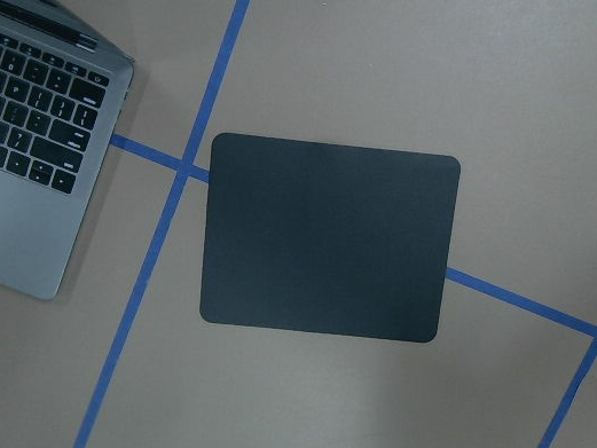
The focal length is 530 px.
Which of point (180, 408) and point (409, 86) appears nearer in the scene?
point (409, 86)

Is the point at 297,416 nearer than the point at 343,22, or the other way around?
the point at 343,22

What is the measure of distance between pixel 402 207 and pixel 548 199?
12.4 centimetres

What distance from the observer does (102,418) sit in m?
0.48

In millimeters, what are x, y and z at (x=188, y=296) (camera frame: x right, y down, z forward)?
(-96, 63, 462)

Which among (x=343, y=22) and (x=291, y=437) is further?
(x=291, y=437)

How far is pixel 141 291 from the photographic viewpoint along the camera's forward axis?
1.515 feet

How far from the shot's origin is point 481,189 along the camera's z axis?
44.5cm

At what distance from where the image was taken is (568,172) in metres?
0.44

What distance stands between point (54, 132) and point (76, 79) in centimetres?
4.6

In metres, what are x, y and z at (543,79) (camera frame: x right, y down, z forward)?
(0.202, -0.119, 0.431)

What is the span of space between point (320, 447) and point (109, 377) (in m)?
0.20

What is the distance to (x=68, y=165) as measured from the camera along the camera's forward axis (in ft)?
1.43

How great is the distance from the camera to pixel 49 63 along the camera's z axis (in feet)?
1.39

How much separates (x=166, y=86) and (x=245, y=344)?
0.753 feet

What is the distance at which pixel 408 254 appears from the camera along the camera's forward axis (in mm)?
454

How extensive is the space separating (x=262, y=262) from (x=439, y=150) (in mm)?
177

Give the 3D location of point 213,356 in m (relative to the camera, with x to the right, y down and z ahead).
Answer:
(-0.075, 0.118, 0.470)

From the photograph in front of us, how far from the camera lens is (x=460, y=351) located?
46.8cm

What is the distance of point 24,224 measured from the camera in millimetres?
444

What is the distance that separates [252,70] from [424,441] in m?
0.36
